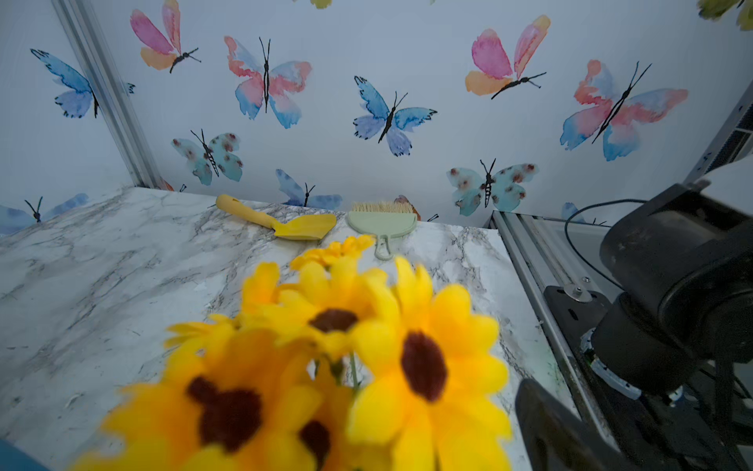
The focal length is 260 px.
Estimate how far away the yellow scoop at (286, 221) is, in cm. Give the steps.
True span ~ 17.3 cm
Opposite edges: (222, 210), (330, 230)
Span in the image = sqrt((330 - 222)**2 + (230 - 210)**2) = 110 px
Depth = focal length * true span / span in the image = 260 * 17.3 / 110 = 40.9 cm
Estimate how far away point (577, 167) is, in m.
0.46
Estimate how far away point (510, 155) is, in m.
0.47
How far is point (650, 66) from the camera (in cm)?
37.8
